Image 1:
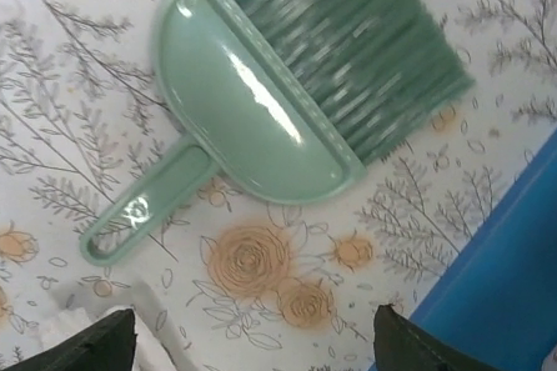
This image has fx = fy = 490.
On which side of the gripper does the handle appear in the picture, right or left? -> left
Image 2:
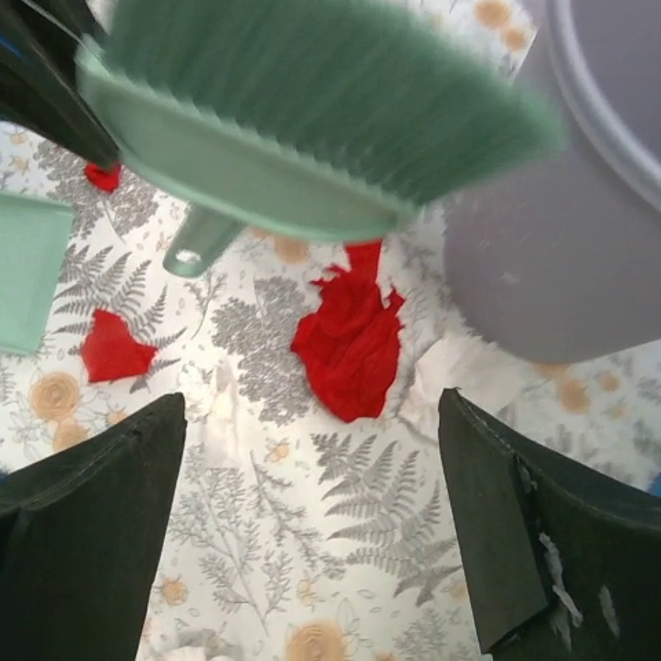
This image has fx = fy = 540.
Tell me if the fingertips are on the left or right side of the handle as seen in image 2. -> right
